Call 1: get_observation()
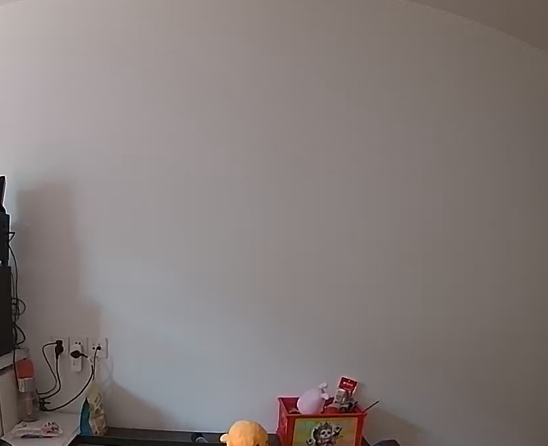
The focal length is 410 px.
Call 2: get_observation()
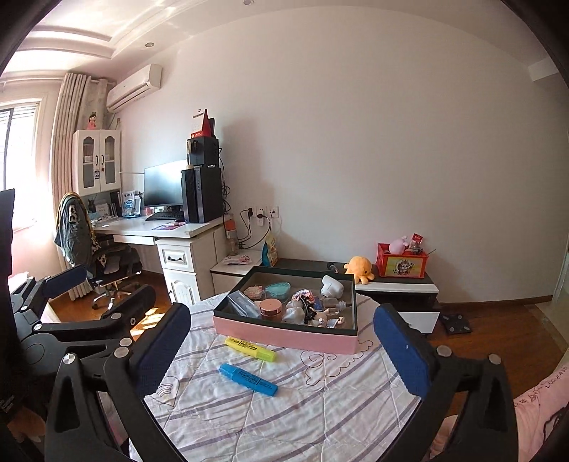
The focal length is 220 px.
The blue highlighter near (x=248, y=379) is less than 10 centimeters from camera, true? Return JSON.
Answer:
{"answer": false}
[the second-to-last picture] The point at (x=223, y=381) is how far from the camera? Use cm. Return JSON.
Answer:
{"answer_cm": 158}
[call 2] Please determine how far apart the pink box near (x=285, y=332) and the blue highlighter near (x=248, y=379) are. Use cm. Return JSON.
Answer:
{"answer_cm": 11}
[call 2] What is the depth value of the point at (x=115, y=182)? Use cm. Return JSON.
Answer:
{"answer_cm": 184}
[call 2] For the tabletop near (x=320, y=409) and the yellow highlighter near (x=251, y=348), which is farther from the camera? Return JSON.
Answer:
{"answer": "yellow highlighter"}
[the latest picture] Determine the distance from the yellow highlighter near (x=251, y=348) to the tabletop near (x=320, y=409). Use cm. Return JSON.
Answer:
{"answer_cm": 17}
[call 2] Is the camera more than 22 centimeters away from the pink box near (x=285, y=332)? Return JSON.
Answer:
{"answer": true}
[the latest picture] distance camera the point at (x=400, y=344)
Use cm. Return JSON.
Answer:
{"answer_cm": 8}
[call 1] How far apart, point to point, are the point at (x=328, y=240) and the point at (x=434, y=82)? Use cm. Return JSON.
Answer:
{"answer_cm": 106}
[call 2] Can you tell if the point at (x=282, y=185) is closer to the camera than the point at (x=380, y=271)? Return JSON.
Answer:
{"answer": false}
